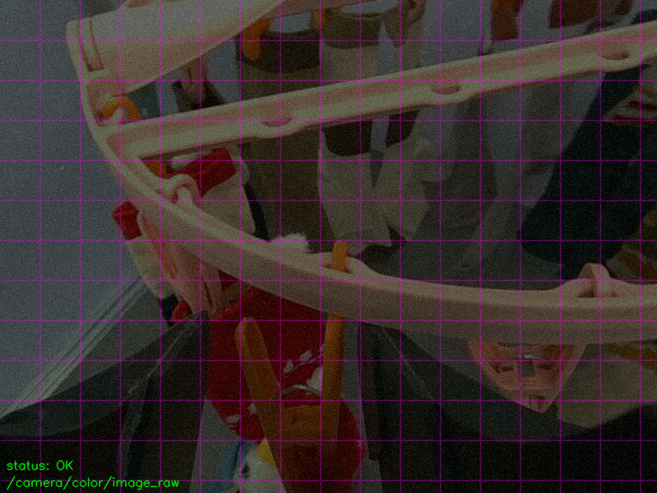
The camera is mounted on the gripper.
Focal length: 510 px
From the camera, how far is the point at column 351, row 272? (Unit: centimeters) Roughly 14.1 cm from the viewpoint.
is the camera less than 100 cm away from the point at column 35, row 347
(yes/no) yes
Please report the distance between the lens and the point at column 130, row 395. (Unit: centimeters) I'd say 8.3 cm.
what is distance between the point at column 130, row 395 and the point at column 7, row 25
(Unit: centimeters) About 48.8 cm, straight-line.
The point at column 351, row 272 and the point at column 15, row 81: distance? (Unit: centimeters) It comes to 46.8 cm.
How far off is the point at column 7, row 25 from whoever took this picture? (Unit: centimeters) That's 43.9 cm.
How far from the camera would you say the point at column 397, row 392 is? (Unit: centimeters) I'd say 10.5 cm.
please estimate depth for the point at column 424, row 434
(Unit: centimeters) Its depth is about 8.3 cm.
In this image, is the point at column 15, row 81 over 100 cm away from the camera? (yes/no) no
